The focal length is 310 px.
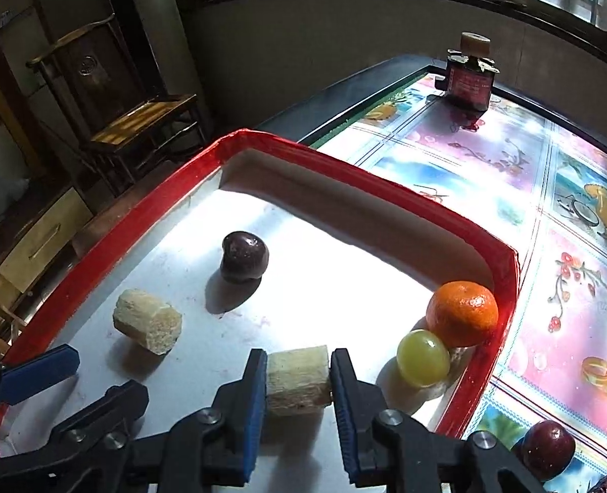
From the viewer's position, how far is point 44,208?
1.09 m

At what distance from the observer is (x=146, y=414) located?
0.408 feet

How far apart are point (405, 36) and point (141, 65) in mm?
1202

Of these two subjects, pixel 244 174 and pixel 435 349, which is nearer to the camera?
pixel 435 349

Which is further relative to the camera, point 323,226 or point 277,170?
point 277,170

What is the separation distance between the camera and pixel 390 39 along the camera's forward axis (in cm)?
92.4

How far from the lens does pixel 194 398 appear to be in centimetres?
12.9

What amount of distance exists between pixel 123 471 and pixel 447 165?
27.1cm

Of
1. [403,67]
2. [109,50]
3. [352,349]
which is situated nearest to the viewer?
[352,349]

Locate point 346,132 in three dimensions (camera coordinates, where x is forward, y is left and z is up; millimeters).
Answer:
(273, -40, 107)

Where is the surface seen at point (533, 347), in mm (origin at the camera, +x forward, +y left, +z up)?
(131, -129, -52)

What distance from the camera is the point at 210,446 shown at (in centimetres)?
6.5

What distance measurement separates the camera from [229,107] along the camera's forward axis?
1.70 metres

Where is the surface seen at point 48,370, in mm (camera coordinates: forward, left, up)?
(111, 133, -60)

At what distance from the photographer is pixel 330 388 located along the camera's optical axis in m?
0.10

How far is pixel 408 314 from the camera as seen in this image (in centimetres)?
14.9

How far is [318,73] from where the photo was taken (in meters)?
1.22

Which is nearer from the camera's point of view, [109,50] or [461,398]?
[461,398]

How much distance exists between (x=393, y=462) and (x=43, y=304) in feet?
0.64

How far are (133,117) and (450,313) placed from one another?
1.42 metres

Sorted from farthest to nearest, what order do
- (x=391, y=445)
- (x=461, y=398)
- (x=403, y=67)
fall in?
(x=403, y=67) > (x=461, y=398) > (x=391, y=445)

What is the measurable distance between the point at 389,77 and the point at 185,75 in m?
1.53
